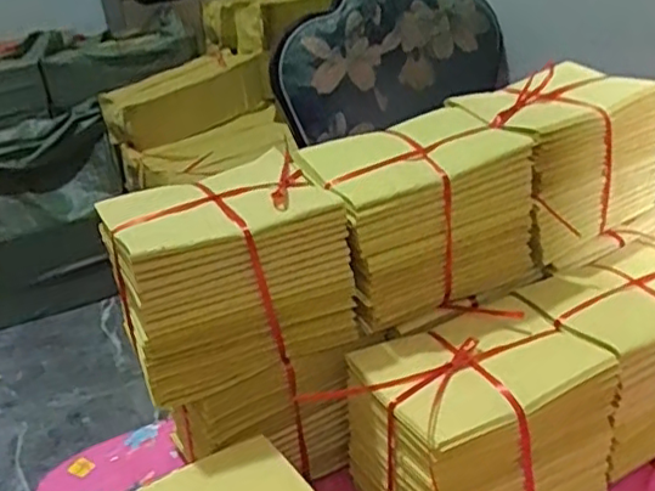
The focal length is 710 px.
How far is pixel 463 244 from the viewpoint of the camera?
57.3 centimetres

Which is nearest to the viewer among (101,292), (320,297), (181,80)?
(320,297)

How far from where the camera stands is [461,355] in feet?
1.73

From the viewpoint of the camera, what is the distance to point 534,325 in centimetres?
57.1

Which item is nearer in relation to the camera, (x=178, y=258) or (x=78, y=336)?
(x=178, y=258)

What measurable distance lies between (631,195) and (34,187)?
2284 millimetres

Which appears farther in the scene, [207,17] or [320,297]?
[207,17]

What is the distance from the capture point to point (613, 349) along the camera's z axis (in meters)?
0.52

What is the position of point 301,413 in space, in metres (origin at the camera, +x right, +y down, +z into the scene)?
(-0.021, 0.136, 0.577)

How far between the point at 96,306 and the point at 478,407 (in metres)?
2.05

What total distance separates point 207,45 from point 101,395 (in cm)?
116.5

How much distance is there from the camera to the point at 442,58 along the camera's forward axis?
1.26 meters

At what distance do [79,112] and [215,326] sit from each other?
1.79 m

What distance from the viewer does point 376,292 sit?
55.4 centimetres

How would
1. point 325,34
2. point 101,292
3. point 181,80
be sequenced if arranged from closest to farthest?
point 325,34
point 181,80
point 101,292

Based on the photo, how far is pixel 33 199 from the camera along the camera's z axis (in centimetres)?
235.0

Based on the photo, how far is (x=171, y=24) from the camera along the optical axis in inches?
84.59

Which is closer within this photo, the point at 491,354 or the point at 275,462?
the point at 275,462

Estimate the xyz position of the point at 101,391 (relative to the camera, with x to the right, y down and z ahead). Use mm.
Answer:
(-623, 404, 1950)

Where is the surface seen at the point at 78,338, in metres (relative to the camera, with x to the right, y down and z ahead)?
(-0.789, 0.295, 2.239)

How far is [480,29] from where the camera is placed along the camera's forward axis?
4.111ft

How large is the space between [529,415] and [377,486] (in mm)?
127

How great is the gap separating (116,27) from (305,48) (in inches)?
49.83
